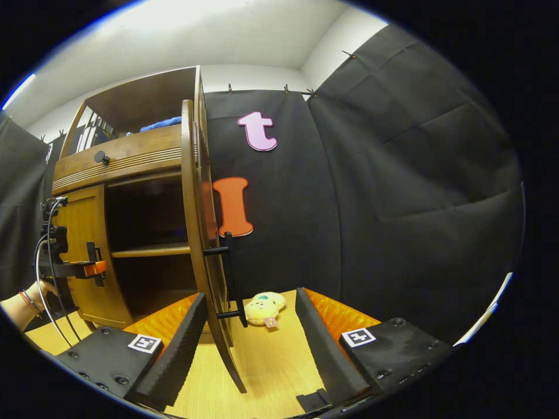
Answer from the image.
Range to pixel (319,232), in millimetres? Leave out the unit.
892
quick q: pixel (330,107) farther from cam than pixel (314,329)? (Y/N)
Y.
Pixel (317,136) is how far from the camera, in millimetres? Leave out the unit.
973
Please tell me the depth of pixel (308,238) as seen from the camera. In millimetres, please. Leave out the unit.
878
What's the depth of pixel (243,137) in this frame, in millimetres? Leave out the unit.
859
